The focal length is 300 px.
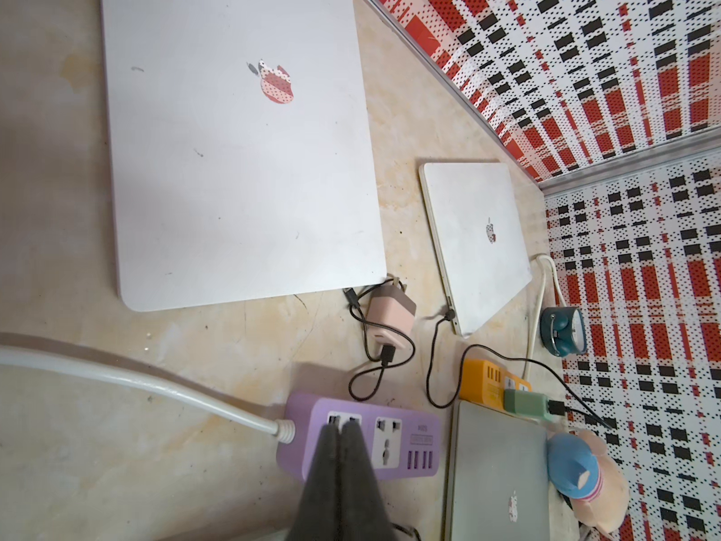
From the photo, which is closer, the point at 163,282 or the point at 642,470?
the point at 163,282

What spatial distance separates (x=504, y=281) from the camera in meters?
0.506

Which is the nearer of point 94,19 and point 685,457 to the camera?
point 94,19

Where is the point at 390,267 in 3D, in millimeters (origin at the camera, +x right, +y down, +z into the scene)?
(31, -3, 324)

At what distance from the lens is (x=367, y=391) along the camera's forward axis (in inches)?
10.95

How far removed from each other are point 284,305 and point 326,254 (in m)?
0.051

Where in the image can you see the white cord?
(88, 370)

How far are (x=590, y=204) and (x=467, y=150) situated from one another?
490mm

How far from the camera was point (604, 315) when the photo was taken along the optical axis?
0.747 m

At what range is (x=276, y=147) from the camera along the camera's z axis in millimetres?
220

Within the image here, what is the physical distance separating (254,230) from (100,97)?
10.6 centimetres

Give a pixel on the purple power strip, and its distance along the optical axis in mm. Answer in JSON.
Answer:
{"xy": [397, 445], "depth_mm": 253}

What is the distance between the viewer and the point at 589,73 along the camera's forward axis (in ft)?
1.762

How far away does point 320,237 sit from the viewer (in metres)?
0.242

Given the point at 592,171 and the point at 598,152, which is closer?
the point at 598,152

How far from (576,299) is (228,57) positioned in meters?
0.874

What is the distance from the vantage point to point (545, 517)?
1.649 feet

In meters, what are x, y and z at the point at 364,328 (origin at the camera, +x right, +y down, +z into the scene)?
(0.003, 0.049, 0.278)

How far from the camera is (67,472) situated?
0.132 m
